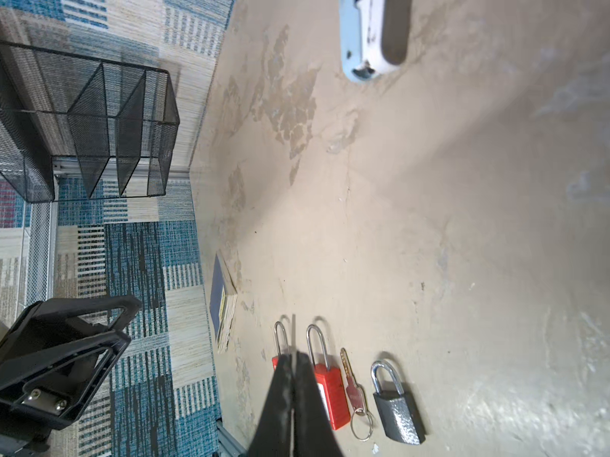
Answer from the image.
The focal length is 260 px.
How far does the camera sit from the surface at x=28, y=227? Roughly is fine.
Approx. 64 cm.
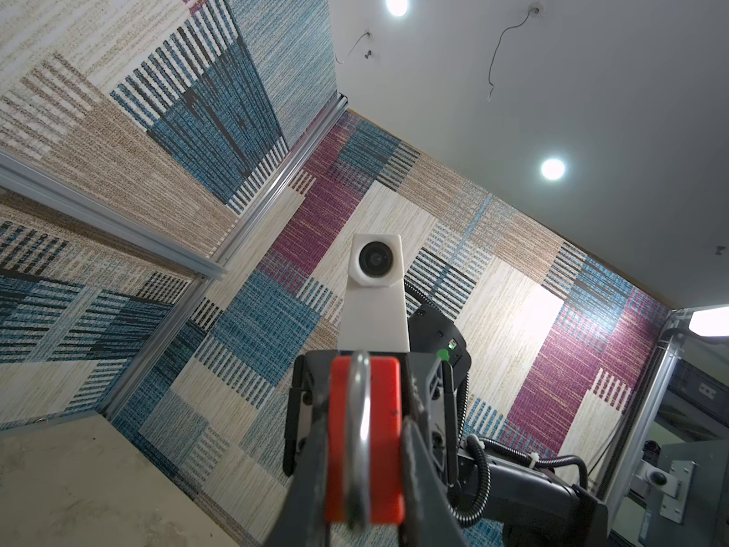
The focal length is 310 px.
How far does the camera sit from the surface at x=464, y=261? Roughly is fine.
Approx. 78 cm.
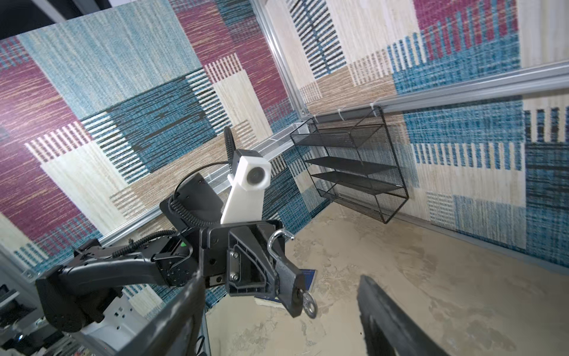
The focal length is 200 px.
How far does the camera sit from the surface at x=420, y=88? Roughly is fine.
Approx. 47 cm.
